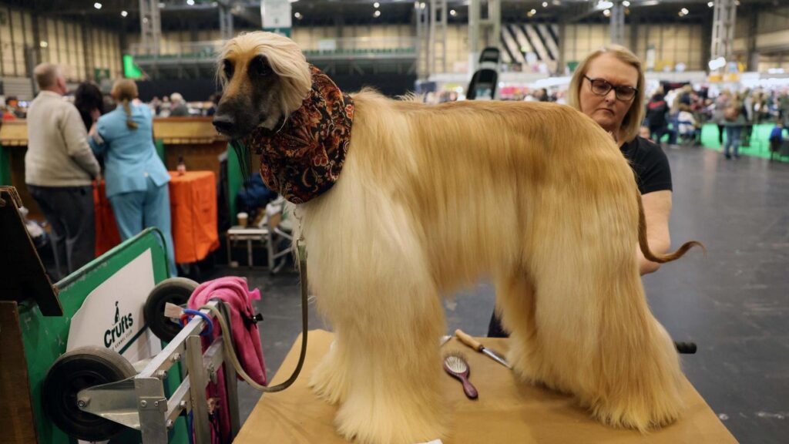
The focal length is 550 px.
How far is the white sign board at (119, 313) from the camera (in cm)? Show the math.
Edge pixels: (146, 249), (146, 359)
Physical span ≈ 34.1 cm
Apparent span = 359 − 249 = 110 px
Distance = focal length × physical span / apparent span = 550 × 34.1 / 110 = 170.5 cm
